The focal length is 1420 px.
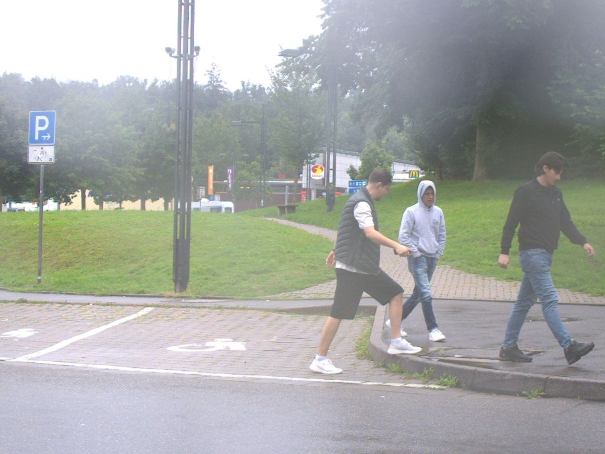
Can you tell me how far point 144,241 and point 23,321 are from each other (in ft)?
29.2

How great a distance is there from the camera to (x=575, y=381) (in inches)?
442

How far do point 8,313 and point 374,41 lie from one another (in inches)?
1025

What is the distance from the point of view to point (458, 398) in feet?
38.2

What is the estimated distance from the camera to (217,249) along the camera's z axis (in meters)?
26.9

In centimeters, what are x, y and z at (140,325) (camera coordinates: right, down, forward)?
(-208, 126, 1828)

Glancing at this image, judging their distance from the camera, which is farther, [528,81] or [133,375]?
[528,81]

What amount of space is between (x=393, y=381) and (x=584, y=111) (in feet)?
104

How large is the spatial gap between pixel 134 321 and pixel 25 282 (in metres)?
6.79

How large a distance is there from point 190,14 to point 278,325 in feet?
22.8

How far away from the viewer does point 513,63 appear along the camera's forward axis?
50122mm

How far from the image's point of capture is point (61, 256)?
93.5ft

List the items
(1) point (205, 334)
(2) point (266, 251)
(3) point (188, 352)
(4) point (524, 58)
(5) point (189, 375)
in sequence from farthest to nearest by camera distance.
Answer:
(4) point (524, 58), (2) point (266, 251), (1) point (205, 334), (3) point (188, 352), (5) point (189, 375)

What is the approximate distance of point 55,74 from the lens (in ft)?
82.9

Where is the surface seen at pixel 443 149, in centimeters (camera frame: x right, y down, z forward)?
(531, -292, 5358)

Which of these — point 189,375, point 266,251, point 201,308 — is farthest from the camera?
point 266,251

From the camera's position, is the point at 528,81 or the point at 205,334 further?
the point at 528,81

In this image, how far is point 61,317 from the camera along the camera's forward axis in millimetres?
19903

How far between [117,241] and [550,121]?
77.4 feet

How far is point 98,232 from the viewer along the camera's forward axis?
29.6 metres

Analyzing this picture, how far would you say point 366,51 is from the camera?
46.3 meters

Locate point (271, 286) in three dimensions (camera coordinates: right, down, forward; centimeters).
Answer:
(-51, 98, 2328)

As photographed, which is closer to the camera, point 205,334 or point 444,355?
point 444,355
